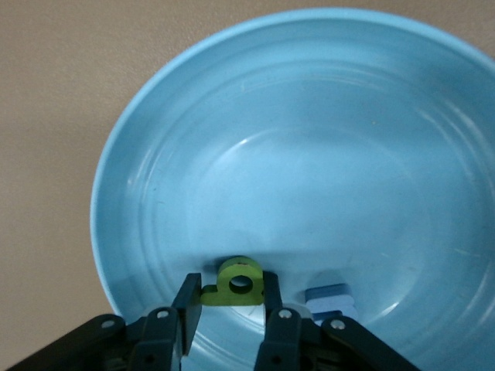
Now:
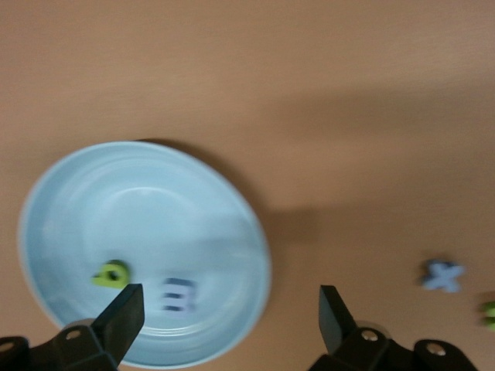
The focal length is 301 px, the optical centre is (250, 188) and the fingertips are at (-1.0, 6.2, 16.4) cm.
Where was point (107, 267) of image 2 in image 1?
[230, 271]
